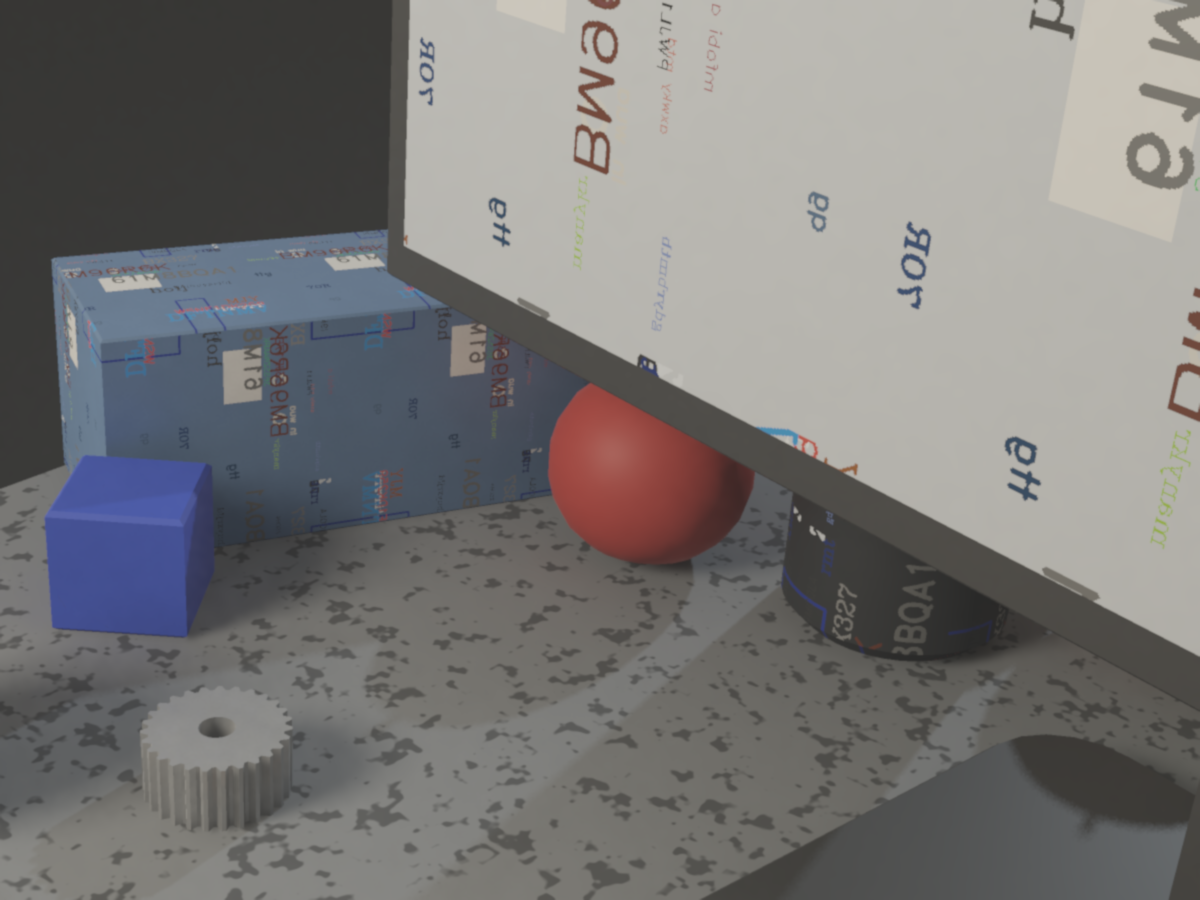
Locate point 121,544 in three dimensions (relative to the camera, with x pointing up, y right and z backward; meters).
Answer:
(-0.026, -0.131, -0.496)

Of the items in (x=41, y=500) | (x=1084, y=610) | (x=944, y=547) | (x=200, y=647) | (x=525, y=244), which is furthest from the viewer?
(x=41, y=500)

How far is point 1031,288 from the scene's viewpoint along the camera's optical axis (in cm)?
35.3

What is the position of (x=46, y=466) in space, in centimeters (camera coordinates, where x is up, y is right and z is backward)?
(-2.1, -70.7, -231.6)

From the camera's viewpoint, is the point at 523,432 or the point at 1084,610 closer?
the point at 1084,610

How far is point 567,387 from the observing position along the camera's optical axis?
58.8 centimetres

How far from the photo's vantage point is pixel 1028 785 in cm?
45.7

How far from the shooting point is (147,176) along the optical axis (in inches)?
134.16

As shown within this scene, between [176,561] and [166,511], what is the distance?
0.014 m

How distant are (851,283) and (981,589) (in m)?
0.070

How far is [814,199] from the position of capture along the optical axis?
0.391 metres

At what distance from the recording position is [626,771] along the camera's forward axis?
467 millimetres

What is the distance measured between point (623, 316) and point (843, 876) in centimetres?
14.4

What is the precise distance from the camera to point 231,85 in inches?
158.67

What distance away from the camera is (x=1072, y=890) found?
16.56 inches

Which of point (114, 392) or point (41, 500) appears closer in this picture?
point (114, 392)

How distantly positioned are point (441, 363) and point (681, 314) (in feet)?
0.485
